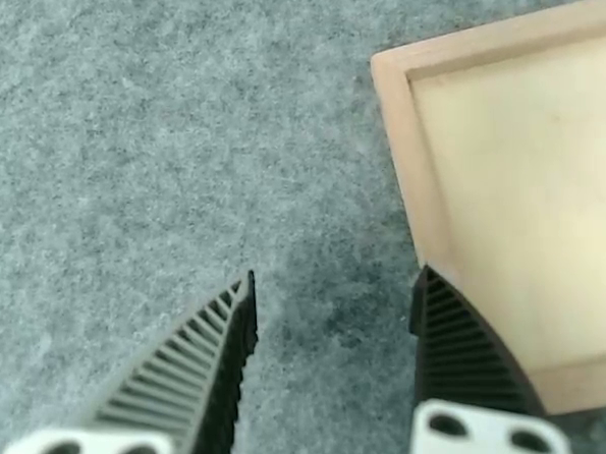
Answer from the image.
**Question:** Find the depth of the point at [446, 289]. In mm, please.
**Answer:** 116

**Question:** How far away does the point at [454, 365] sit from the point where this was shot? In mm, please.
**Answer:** 92

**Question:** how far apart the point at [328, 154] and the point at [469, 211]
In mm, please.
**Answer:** 50

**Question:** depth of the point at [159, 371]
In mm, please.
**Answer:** 92

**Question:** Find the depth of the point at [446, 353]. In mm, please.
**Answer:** 96

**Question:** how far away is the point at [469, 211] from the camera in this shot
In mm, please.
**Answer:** 145

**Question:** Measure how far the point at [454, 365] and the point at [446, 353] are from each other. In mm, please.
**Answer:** 4

